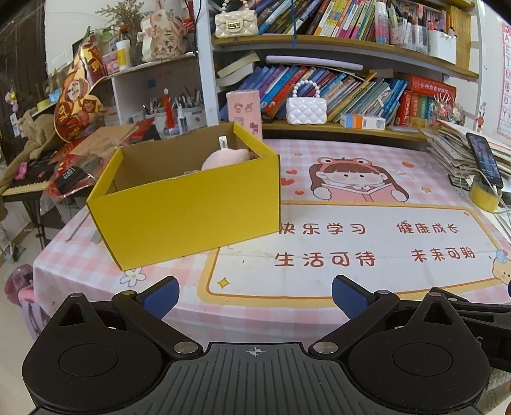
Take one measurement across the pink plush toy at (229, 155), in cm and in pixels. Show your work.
Physical size: about 7.0 cm
Endpoints: (204, 161), (249, 151)
Size in the image = sqrt((249 - 204)^2 + (161 - 151)^2) = 46 px
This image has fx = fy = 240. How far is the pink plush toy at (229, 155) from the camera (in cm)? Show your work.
Depth = focal length * physical size / size in the image = 240 * 7.0 / 46 = 36.5 cm
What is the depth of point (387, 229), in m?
0.33
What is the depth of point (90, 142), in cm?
66.5
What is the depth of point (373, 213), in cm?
36.9
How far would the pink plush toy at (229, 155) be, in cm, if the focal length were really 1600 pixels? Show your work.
Depth = focal length * physical size / size in the image = 1600 * 7.0 / 46 = 243.5 cm
